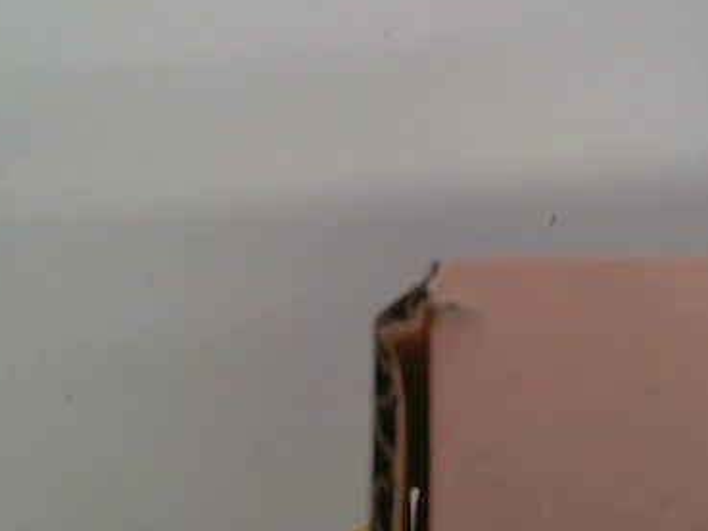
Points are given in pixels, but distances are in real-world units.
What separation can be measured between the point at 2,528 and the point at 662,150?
9.55 inches

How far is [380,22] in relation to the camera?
0.288 m

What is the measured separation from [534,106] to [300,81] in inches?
3.39

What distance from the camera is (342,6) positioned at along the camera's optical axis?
0.950 ft

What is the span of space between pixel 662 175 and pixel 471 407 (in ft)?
0.764

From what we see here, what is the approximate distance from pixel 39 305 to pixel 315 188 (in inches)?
3.49

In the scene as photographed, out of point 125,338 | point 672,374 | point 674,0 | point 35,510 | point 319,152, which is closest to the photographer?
point 672,374

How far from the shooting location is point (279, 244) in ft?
0.757

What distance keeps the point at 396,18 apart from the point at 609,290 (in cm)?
24.4

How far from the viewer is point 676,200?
0.262 m

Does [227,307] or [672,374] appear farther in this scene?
[227,307]

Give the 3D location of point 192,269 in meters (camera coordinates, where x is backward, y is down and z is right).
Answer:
(-0.223, 0.001, -0.047)

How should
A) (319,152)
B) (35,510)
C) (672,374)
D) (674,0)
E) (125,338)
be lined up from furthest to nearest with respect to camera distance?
(674,0) > (319,152) > (125,338) > (35,510) > (672,374)

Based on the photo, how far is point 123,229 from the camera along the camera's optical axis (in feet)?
0.744

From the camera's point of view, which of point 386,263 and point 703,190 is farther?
point 703,190

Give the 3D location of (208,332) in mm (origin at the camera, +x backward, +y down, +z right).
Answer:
(-213, 19, -41)

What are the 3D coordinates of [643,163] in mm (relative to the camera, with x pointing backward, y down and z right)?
(-269, -37, 105)

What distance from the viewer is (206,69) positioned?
0.264 meters

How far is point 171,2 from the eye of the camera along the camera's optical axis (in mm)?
278

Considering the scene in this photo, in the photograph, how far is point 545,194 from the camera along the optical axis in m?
0.255

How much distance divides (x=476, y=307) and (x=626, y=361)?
1.4 cm

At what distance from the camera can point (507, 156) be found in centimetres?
26.1

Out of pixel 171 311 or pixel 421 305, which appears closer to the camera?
pixel 421 305
